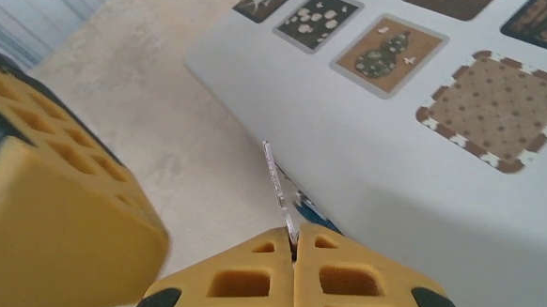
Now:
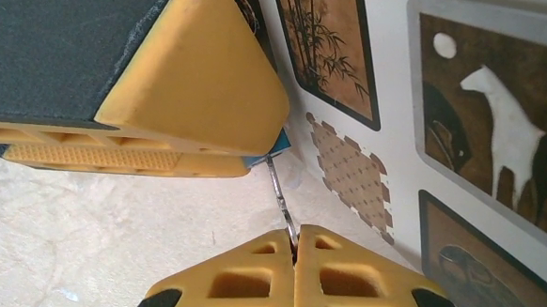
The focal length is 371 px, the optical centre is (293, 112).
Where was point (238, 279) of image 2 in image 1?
on the gripper
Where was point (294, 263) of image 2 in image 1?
on the gripper
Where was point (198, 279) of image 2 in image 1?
on the gripper
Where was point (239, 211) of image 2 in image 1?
hidden
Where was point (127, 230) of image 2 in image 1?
out of view
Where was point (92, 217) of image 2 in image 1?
hidden
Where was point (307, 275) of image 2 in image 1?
on the gripper
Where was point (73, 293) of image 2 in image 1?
out of view
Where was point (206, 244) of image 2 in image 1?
out of view
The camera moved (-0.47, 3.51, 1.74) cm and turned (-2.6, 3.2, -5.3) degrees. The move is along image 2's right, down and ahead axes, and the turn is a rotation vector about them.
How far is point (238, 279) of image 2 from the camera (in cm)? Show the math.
In image 1: it moves with the camera, so can't triangulate
Depth ≈ 7.4 cm
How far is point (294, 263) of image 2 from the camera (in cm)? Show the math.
In image 1: it moves with the camera, so can't triangulate
Depth ≈ 7.4 cm
